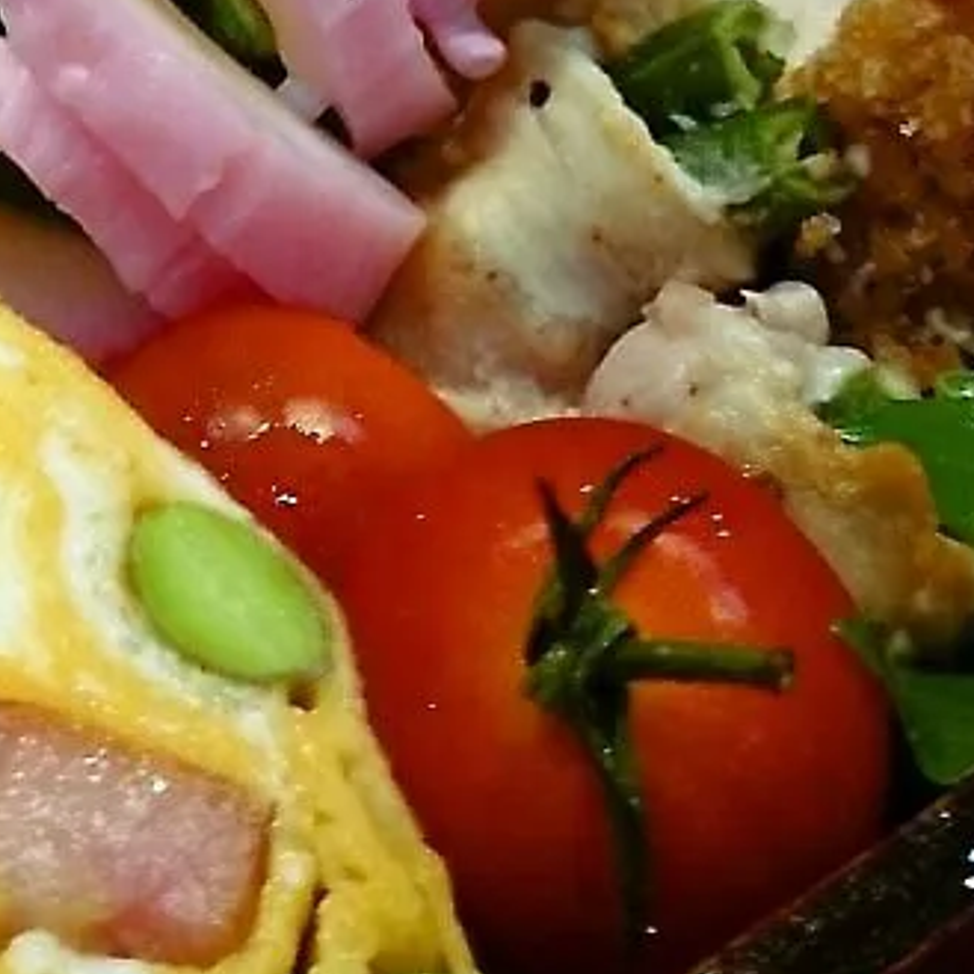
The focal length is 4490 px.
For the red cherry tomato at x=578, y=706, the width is 1.2 in.
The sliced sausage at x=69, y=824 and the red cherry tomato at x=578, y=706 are 1.2 in apart.
